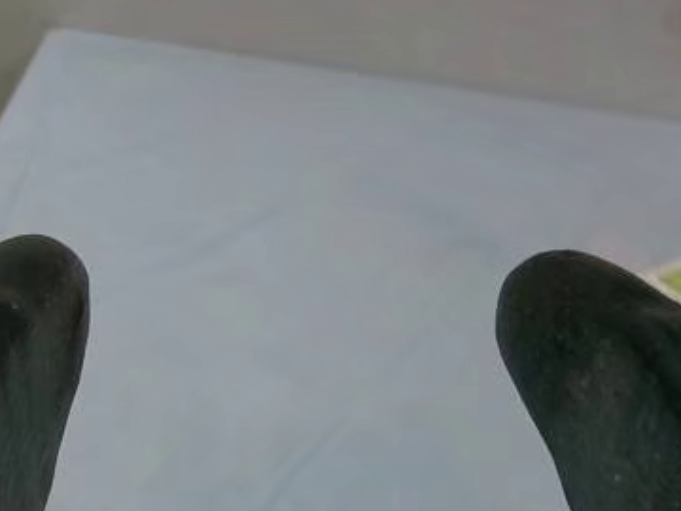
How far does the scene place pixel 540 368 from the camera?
0.098 metres

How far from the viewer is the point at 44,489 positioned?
3.29 inches

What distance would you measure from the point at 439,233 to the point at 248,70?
16.57 inches

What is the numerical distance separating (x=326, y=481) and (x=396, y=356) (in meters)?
0.086

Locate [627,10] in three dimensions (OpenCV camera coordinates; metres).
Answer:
(0.328, -0.283, 0.914)

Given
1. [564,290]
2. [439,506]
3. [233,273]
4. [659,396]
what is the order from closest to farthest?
[659,396] → [564,290] → [439,506] → [233,273]

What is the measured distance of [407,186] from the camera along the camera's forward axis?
1.702 feet

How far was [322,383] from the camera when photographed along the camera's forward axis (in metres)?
0.290

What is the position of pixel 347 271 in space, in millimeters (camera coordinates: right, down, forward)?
(3, 8, 379)

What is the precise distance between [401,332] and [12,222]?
7.30 inches

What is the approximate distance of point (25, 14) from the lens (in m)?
0.777

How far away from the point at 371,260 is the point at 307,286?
5.4 cm

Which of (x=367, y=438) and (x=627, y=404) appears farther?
(x=367, y=438)

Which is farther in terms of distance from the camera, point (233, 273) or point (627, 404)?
point (233, 273)

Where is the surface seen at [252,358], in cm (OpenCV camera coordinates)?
(-3.4, 3.9, 29.1)

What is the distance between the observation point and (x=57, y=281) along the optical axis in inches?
3.43

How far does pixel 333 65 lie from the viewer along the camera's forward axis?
0.874 m

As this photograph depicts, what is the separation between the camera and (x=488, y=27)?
2.935 feet

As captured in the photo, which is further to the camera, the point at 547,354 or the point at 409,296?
the point at 409,296

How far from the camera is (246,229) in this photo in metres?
0.394

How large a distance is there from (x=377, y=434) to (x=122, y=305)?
0.366 feet

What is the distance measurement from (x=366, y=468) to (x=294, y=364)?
5.5cm

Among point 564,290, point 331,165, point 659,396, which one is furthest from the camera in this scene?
point 331,165
